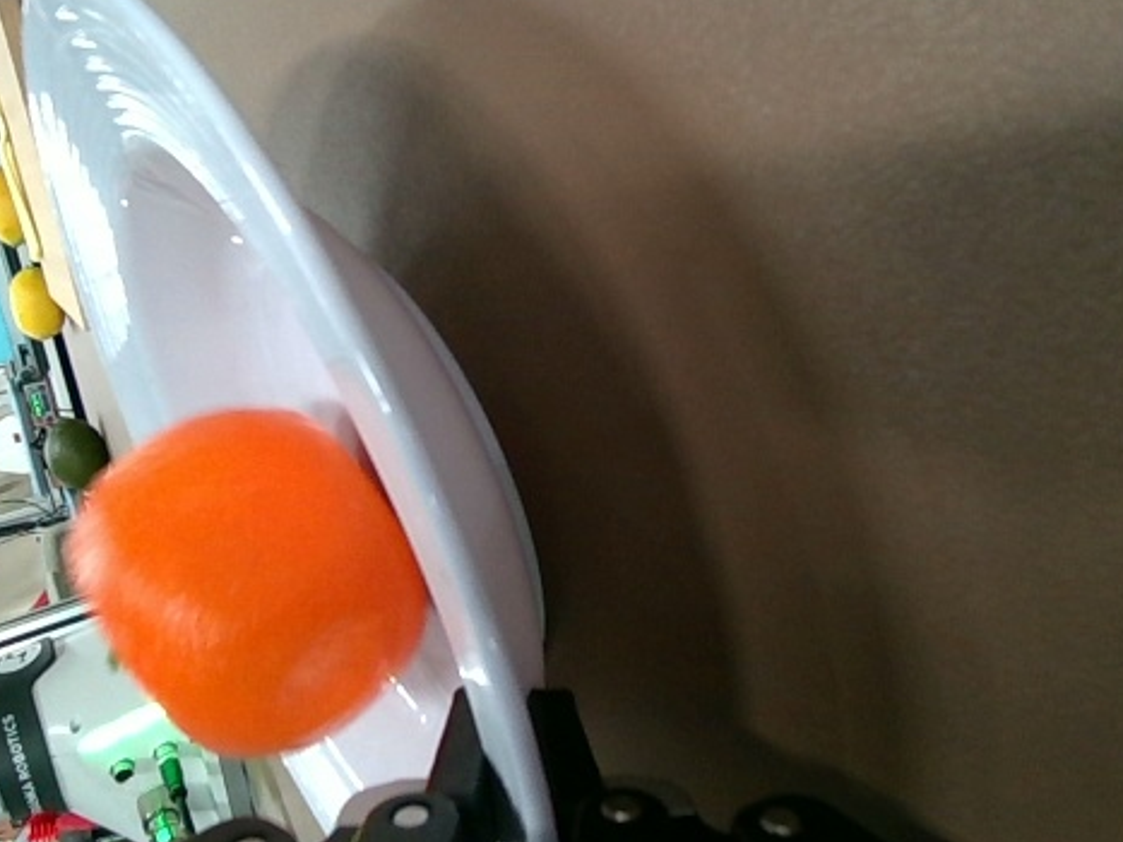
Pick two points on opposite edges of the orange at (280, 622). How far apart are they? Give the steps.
Physical size ≈ 6.7 cm
Edges: (160, 433), (346, 725)
Size in pixels = √((346 - 160)² + (725 - 433)²) = 346 px
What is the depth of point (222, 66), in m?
0.265
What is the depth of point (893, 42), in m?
0.083
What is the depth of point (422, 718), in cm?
21.3
